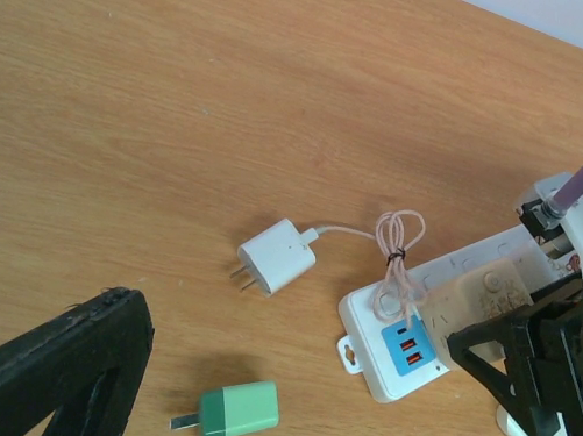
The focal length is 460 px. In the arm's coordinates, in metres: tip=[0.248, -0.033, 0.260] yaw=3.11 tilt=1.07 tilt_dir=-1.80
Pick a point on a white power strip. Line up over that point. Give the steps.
White power strip: at (363, 349)
Going straight down, the gripper lands at: (232, 401)
Gap right in the image: about 0.089 m
Gap up in the image: about 0.039 m
Image right, in the arm's axes = (cos(yaw), sin(yaw)) = (cos(3.11), sin(3.11)) = (-1.000, 0.032)
Image up, in the arm's axes = (-sin(yaw), cos(yaw)) = (-0.032, -1.000)
Move = gap right * image right + gap up * image up = 0.089 * (-1.000, 0.032) + 0.039 * (-0.032, -1.000) = (-0.090, -0.036) m
New position = tip + move = (0.248, -0.033) + (-0.090, -0.036) = (0.158, -0.069) m
Length of the move = sqrt((-0.090)^2 + (-0.036)^2) = 0.097 m
Lined up before the move (within 0.02 m)? 0.097 >= 0.02, so no
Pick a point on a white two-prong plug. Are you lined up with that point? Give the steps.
White two-prong plug: at (277, 256)
Going straight down, the gripper lands at: (232, 401)
Gap right in the image: about 0.019 m
Gap up in the image: about 0.097 m
Image right, in the arm's axes = (cos(yaw), sin(yaw)) = (cos(3.11), sin(3.11)) = (-1.000, 0.032)
Image up, in the arm's axes = (-sin(yaw), cos(yaw)) = (-0.032, -1.000)
Move = gap right * image right + gap up * image up = 0.019 * (-1.000, 0.032) + 0.097 * (-0.032, -1.000) = (-0.022, -0.096) m
New position = tip + move = (0.248, -0.033) + (-0.022, -0.096) = (0.226, -0.129) m
Length of the move = sqrt((-0.022)^2 + (-0.096)^2) = 0.098 m
Lined up (within 0.02 m)? 0.098 >= 0.02, so no
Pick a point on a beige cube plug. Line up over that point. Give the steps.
Beige cube plug: at (490, 291)
Going straight down, the gripper lands at: (232, 401)
Gap right in the image: about 0.153 m
Gap up in the image: about 0.069 m
Image right, in the arm's axes = (cos(yaw), sin(yaw)) = (cos(3.11), sin(3.11)) = (-1.000, 0.032)
Image up, in the arm's axes = (-sin(yaw), cos(yaw)) = (-0.032, -1.000)
Move = gap right * image right + gap up * image up = 0.153 * (-1.000, 0.032) + 0.069 * (-0.032, -1.000) = (-0.155, -0.064) m
New position = tip + move = (0.248, -0.033) + (-0.155, -0.064) = (0.093, -0.097) m
Length of the move = sqrt((-0.155)^2 + (-0.064)^2) = 0.168 m
Lined up before the move (within 0.02 m)? 0.168 >= 0.02, so no
